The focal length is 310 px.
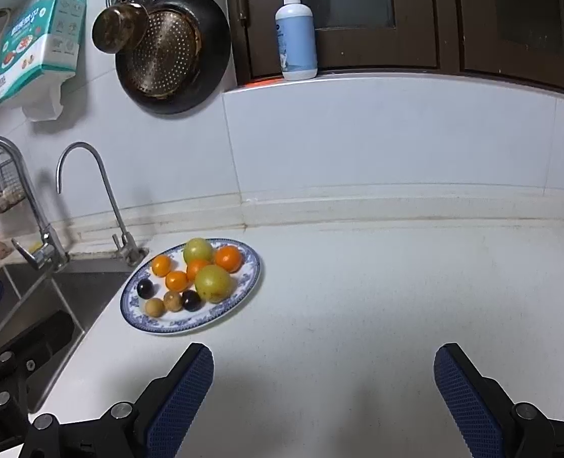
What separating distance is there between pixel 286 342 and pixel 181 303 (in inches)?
6.04

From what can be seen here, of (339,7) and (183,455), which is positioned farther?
(339,7)

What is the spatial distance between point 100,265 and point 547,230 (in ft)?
2.970

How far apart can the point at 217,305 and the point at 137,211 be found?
1.213ft

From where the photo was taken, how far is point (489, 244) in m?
0.418

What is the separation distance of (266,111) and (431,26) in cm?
33.2

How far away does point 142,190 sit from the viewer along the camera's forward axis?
23.95 inches

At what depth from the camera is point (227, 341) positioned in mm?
335

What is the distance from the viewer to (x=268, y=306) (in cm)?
38.0

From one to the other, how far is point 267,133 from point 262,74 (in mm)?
126

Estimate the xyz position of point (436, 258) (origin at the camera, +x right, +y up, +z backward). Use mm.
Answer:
(221, -40, -410)

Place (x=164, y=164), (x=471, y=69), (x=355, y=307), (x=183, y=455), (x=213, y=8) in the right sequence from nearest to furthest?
(x=183, y=455), (x=355, y=307), (x=213, y=8), (x=471, y=69), (x=164, y=164)

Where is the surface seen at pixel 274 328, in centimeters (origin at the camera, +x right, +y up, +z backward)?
(-1.0, -11.3, -34.5)

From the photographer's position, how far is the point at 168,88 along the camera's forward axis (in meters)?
0.455

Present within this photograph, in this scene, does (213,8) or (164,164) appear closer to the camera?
(213,8)

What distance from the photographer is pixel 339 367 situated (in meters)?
0.281

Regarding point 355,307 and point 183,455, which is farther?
point 355,307

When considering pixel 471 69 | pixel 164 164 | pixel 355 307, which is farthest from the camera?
pixel 164 164

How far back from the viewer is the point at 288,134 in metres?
0.505

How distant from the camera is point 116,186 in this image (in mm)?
614

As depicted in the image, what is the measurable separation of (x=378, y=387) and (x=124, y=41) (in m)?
0.594

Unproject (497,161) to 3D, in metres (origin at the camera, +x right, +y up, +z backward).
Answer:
(0.371, 0.130, -0.445)

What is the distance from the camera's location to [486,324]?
285 millimetres
